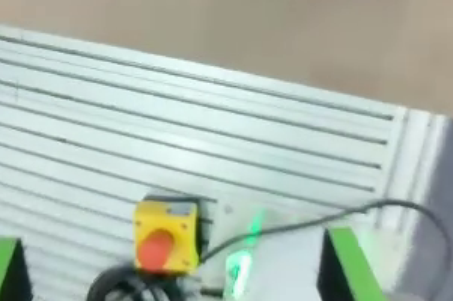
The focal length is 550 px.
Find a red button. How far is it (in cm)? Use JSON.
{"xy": [154, 252], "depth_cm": 59.7}
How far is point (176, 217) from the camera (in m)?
0.626
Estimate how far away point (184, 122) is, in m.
0.654
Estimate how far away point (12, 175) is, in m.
0.748
